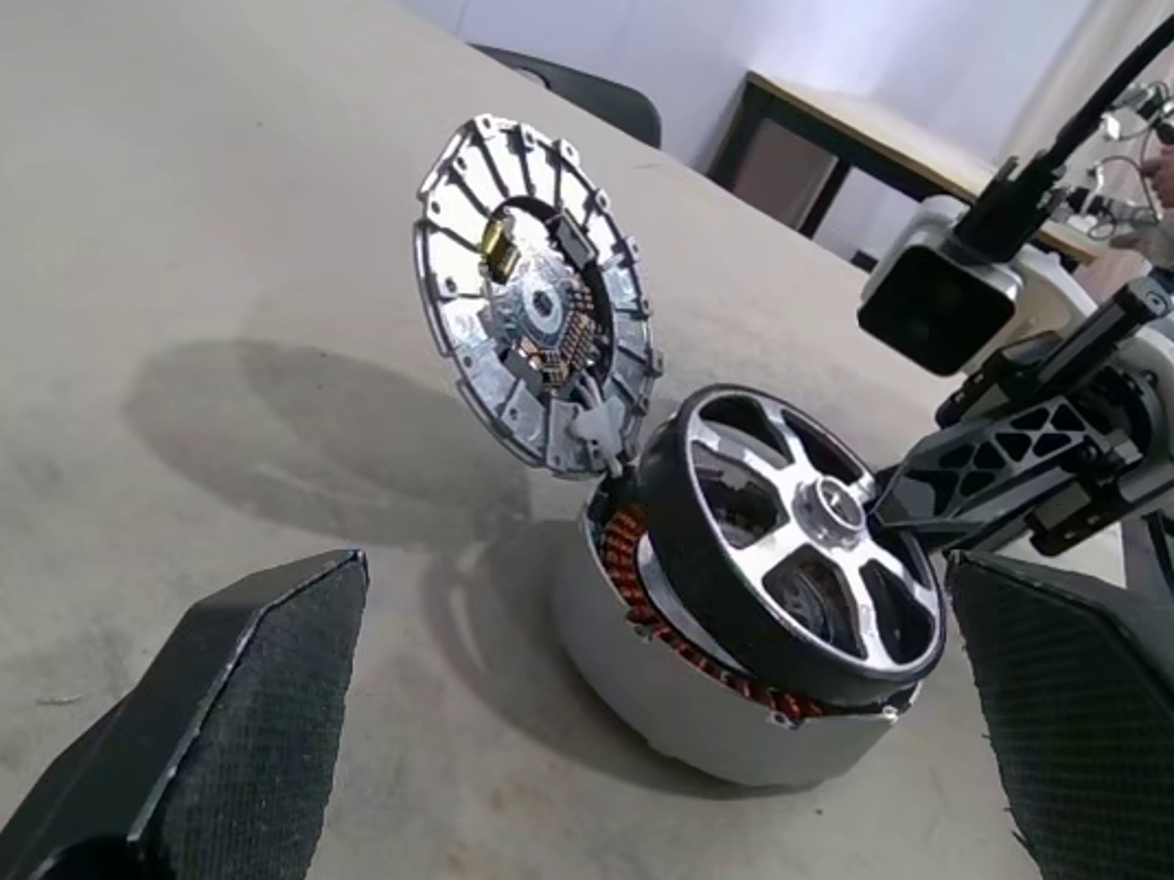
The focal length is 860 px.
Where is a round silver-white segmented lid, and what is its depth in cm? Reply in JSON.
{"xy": [537, 325], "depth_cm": 18.9}
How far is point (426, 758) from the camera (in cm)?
16.2
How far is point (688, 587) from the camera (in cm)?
17.8
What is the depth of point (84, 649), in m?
0.150
